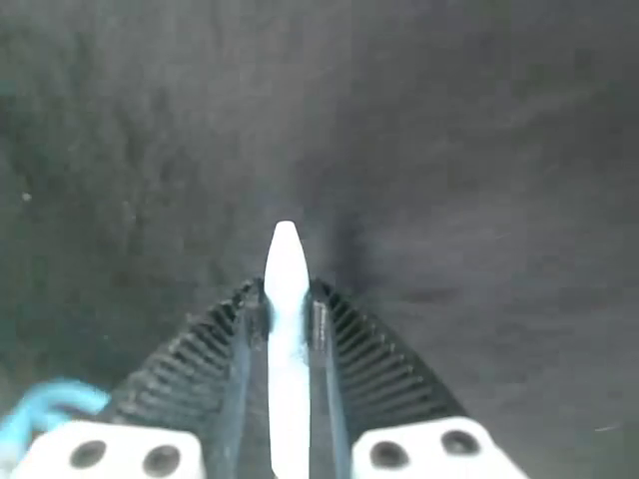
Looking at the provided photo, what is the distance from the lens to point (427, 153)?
0.127m

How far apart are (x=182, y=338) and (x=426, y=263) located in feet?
0.263

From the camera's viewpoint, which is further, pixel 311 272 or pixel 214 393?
pixel 311 272

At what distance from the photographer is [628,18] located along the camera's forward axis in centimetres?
10.8

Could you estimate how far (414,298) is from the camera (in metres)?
0.153

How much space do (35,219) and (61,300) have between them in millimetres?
32

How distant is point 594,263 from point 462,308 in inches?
1.66

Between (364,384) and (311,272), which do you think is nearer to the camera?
(364,384)

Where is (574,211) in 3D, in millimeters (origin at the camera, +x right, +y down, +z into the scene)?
(77, -7, 134)

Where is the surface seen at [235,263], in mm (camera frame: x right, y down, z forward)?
(-26, 10, 149)

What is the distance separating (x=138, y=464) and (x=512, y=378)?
14.1 cm

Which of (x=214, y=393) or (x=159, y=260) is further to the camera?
(x=159, y=260)

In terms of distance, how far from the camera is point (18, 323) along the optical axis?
0.544ft

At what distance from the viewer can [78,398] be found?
179 mm

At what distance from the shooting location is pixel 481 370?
166mm

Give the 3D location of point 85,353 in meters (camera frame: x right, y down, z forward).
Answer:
(-0.086, 0.045, 0.172)

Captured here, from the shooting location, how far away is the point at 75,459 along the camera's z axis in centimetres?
7.2

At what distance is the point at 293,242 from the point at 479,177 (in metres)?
0.057

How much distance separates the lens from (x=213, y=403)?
0.087 metres

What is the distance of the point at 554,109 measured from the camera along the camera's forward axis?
120mm

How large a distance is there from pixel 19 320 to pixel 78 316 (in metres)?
0.023
